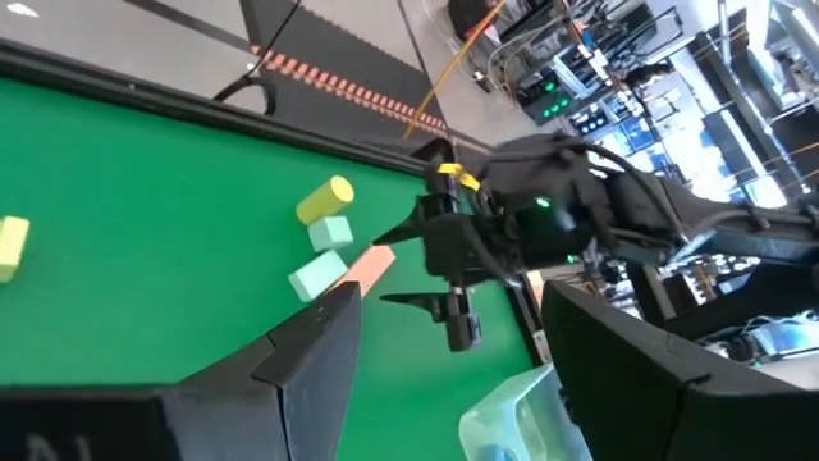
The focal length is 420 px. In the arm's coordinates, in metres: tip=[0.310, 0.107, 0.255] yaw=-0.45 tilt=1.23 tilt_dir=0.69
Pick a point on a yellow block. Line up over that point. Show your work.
Yellow block: at (13, 224)
Going straight down, the gripper lands at: (104, 449)
Gap right in the picture: about -0.098 m
Gap up in the picture: about 0.096 m
Picture right, in the arm's axes = (cos(yaw), sin(yaw)) = (cos(-0.45), sin(-0.45)) = (0.900, -0.435)
Picture up, in the arm's axes = (-sin(yaw), cos(yaw)) = (0.435, 0.900)
Move = gap right * picture right + gap up * picture up = -0.098 * (0.900, -0.435) + 0.096 * (0.435, 0.900) = (-0.046, 0.129) m
Target = tip + move = (0.310, 0.107) + (-0.046, 0.129) = (0.264, 0.236) m
Length of the move = sqrt((-0.046)^2 + 0.129^2) = 0.137 m
Already lined up (within 0.02 m)? 0.137 >= 0.02, so no
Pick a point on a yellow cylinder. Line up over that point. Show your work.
Yellow cylinder: at (330, 197)
Going straight down, the gripper lands at: (104, 449)
Gap right in the picture: about 0.085 m
Gap up in the picture: about 0.228 m
Picture right, in the arm's axes = (cos(yaw), sin(yaw)) = (cos(-0.45), sin(-0.45)) = (0.900, -0.435)
Picture up, in the arm's axes = (-sin(yaw), cos(yaw)) = (0.435, 0.900)
Move = gap right * picture right + gap up * picture up = 0.085 * (0.900, -0.435) + 0.228 * (0.435, 0.900) = (0.176, 0.168) m
Target = tip + move = (0.310, 0.107) + (0.176, 0.168) = (0.486, 0.275) m
Length of the move = sqrt(0.176^2 + 0.168^2) = 0.243 m
Already lined up (within 0.02 m)? 0.243 >= 0.02, so no
